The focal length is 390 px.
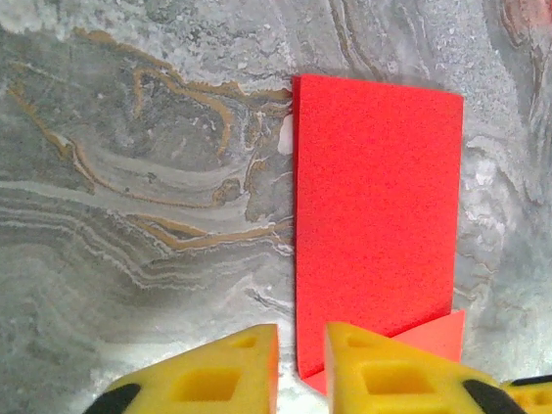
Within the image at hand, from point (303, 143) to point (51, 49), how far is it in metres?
0.073

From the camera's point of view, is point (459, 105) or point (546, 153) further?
point (546, 153)

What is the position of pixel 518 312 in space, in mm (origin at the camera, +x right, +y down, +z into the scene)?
(167, 73, 257)

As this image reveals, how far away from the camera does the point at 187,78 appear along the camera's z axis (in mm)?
101

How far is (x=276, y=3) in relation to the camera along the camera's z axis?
0.377 ft

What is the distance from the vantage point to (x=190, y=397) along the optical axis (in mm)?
72

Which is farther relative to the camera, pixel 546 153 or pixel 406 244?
pixel 546 153

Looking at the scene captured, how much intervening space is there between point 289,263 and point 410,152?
73 millimetres

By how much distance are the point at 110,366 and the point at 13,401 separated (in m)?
0.020

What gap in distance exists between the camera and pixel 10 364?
8.6 centimetres

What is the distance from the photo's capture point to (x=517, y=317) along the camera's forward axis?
0.841 feet

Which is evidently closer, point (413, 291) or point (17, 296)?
point (17, 296)

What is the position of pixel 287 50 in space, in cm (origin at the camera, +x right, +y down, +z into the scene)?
(0.4, -4.9, 11.9)

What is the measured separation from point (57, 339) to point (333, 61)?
0.114 m

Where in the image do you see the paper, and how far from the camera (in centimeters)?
[376, 217], 15.0 centimeters

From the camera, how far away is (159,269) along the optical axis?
103 mm

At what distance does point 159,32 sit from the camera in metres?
0.096

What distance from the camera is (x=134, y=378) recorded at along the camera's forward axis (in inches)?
2.68
